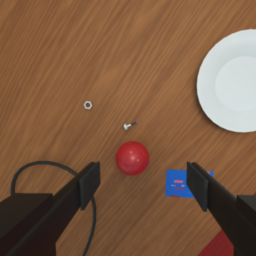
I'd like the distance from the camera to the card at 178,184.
27.3cm
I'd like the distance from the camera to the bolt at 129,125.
26.1cm
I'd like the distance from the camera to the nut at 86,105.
26.9cm
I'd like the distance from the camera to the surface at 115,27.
24.9cm
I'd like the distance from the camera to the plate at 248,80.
23.2cm
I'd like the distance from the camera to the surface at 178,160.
26.8cm
